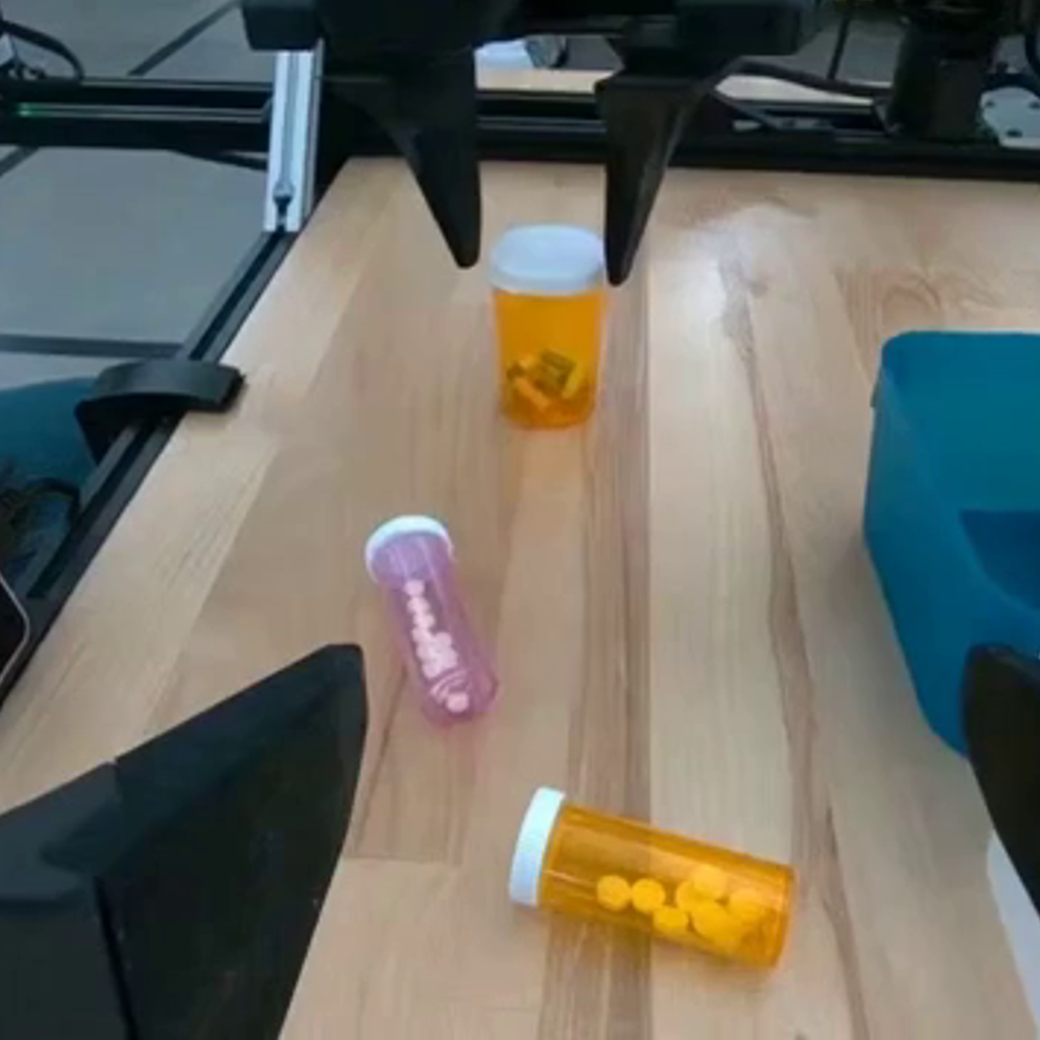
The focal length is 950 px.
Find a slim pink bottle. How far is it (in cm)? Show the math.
Pixel: (426, 619)
Edge pixels: (396, 517), (463, 717)
Size in the image = sqrt((463 - 396)^2 + (717 - 517)^2) = 211 px
True size ≈ 6.5 cm
Depth = focal length * true size / size in the image = 950 * 6.5 / 211 = 29.3 cm
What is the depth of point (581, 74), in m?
0.653
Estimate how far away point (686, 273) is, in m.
0.474
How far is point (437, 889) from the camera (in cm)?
22.9
